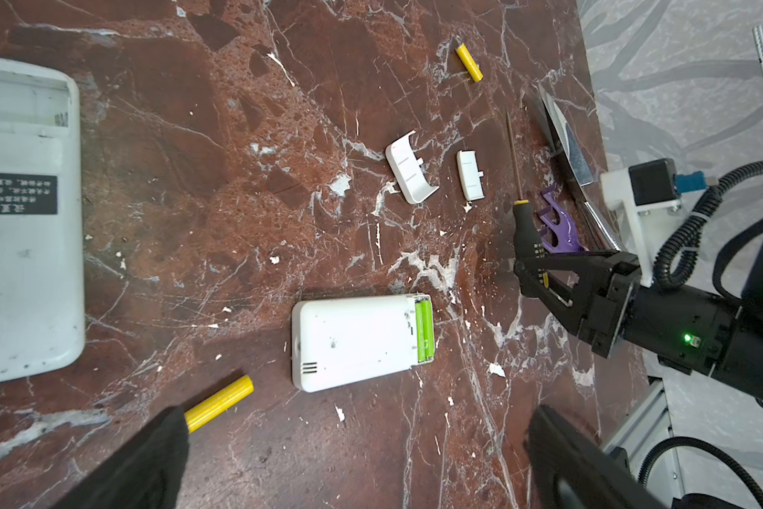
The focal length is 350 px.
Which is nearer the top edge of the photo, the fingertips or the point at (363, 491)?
The fingertips are closer to the top edge than the point at (363, 491).
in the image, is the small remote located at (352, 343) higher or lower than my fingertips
The small remote located at (352, 343) is higher in the image.
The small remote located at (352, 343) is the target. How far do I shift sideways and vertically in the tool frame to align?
Go 1 mm left and 89 mm down.
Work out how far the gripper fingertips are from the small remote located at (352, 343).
That's about 152 mm.
